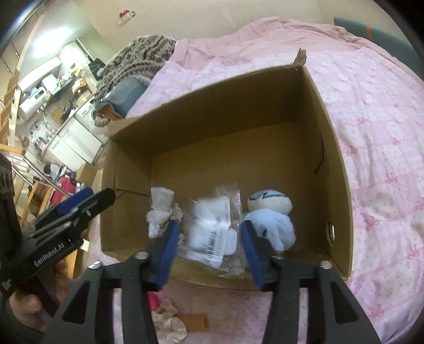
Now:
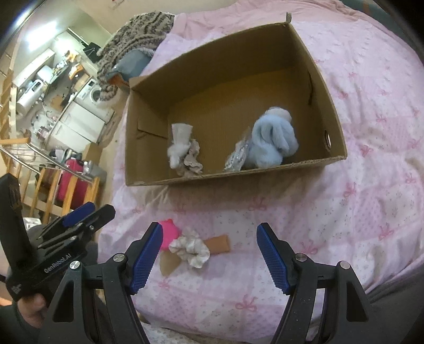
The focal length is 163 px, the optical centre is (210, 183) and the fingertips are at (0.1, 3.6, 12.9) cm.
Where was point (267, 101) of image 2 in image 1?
[265, 161]
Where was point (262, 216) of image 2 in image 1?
[243, 304]
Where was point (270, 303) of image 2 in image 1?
out of view
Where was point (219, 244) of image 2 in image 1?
[197, 322]
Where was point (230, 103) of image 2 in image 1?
[221, 164]
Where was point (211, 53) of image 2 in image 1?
[206, 99]
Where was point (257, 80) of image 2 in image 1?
[256, 136]
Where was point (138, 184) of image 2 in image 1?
[112, 255]
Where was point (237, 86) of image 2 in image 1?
[231, 141]
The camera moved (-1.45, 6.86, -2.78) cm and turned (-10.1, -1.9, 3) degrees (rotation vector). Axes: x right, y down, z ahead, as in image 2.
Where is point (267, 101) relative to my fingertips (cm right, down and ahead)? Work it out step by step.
Match in image 1: (265, 161)
Lens distortion: too large to triangulate
Estimated depth ≈ 22.3 cm
Right of the camera ≈ 9.0 cm
Down from the camera ≈ -13.0 cm
Offset = (right, down, depth) − fingertips = (9.0, -13.0, 22.3) − (0.1, 3.6, 12.9) = (8.9, -16.6, 9.4) cm
If I closed now, would that point be between the fingertips? no
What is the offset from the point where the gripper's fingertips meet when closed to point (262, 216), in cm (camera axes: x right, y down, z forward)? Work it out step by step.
Match in image 1: (243, 304)
Lens distortion: too large to triangulate
Estimated depth ≈ 19.8 cm
Right of the camera ≈ 6.6 cm
Down from the camera ≈ 4.2 cm
Offset = (right, down, depth) − fingertips = (6.6, 4.2, 19.8) − (0.1, 3.6, 12.9) = (6.5, 0.6, 6.9) cm
If I closed now, would that point be between the fingertips? no
